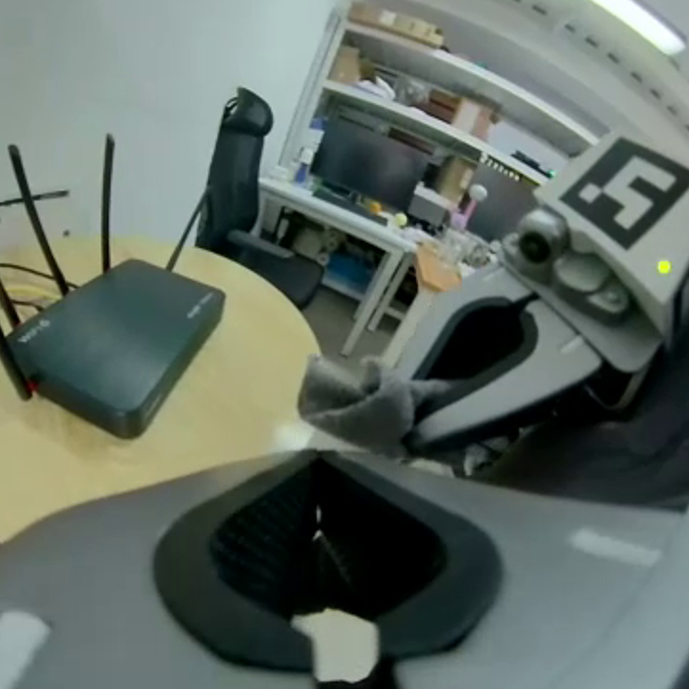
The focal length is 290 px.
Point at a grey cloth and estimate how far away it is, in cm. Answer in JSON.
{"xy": [371, 413], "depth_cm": 11.9}
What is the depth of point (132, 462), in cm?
22.0
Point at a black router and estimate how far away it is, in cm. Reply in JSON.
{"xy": [111, 348], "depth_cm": 26.2}
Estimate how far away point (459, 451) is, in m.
0.133
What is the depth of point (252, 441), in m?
0.287
